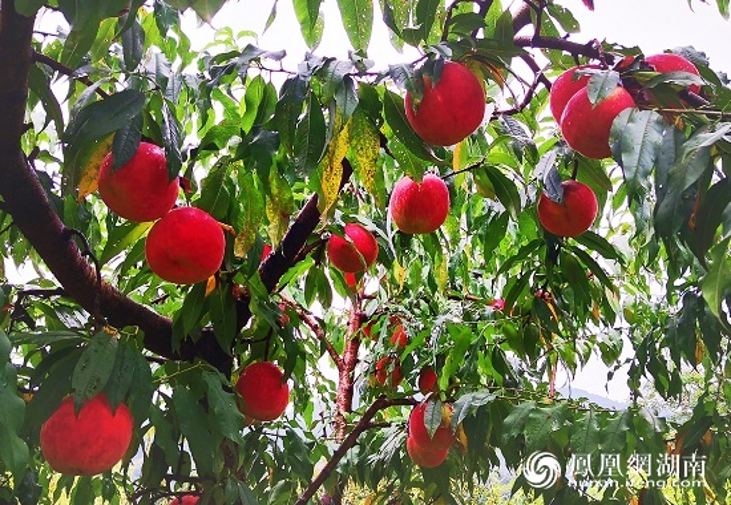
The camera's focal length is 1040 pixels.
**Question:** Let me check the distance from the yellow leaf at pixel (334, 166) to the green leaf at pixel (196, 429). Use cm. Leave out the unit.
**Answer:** 28.2

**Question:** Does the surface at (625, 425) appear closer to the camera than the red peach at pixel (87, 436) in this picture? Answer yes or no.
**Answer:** no

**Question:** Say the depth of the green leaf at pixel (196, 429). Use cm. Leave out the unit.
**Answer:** 98.8

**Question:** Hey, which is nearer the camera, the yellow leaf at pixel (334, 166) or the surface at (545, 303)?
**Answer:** yellow leaf at pixel (334, 166)

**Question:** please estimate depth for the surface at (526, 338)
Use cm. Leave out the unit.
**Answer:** 144.8

